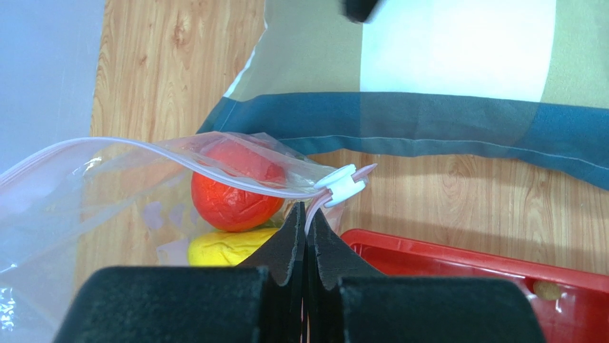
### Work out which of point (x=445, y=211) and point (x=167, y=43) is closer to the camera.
point (x=445, y=211)

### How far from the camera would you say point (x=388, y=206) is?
37.0 centimeters

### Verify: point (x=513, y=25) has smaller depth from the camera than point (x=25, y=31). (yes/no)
yes

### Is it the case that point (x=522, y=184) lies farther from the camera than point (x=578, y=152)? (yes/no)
yes

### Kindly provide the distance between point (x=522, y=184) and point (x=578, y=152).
8.3 centimeters

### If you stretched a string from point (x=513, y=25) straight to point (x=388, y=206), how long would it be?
21.5 centimeters

